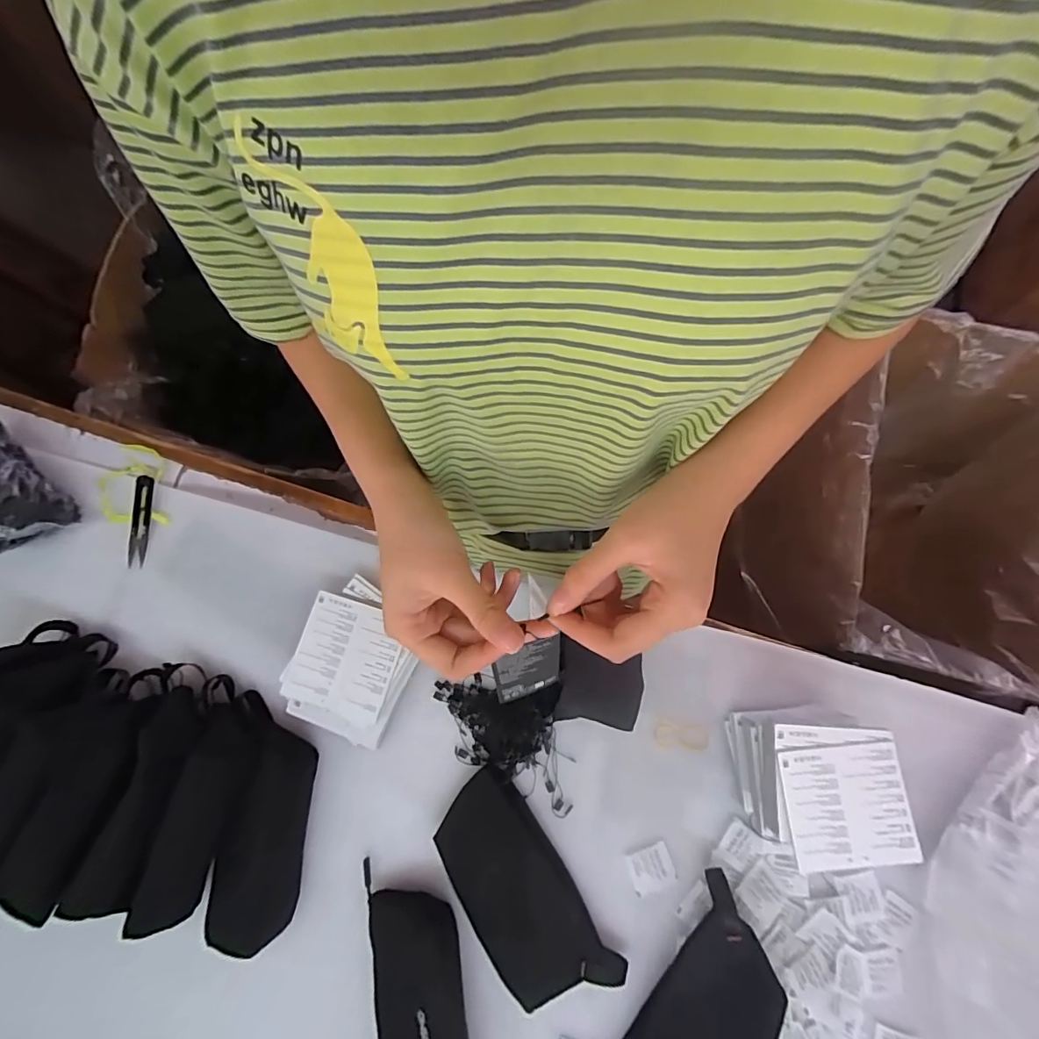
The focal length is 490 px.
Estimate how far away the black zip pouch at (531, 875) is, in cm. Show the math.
Edge pixels: (477, 770), (614, 987)
True size across the line of sight ≈ 24.2 cm
Size in the image = √((614 − 477)² + (987 − 770)²) = 257 px
Distance = focal length × true size ÷ size in the image = 490 × 24.2 ÷ 257 = 46.1 cm
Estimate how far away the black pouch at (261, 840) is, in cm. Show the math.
Edge pixels: (279, 725), (244, 957)
True size across the line of sight ≈ 22.7 cm
Size in the image = √((279 − 244)² + (957 − 725)²) = 235 px
Distance = focal length × true size ÷ size in the image = 490 × 22.7 ÷ 235 = 47.3 cm
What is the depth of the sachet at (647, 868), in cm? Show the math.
Edge pixels: (643, 846), (659, 891)
True size across the line of sight ≈ 4.6 cm
Size in the image = √((659 − 643)² + (891 − 846)²) = 48 px
Distance = focal length × true size ÷ size in the image = 490 × 4.6 ÷ 48 = 47.0 cm
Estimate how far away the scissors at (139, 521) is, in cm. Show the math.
Edge pixels: (144, 475), (132, 566)
True size across the line of sight ≈ 10.3 cm
Size in the image = √((144 − 132)² + (566 − 475)²) = 92 px
Distance = focal length × true size ÷ size in the image = 490 × 10.3 ÷ 92 = 54.9 cm
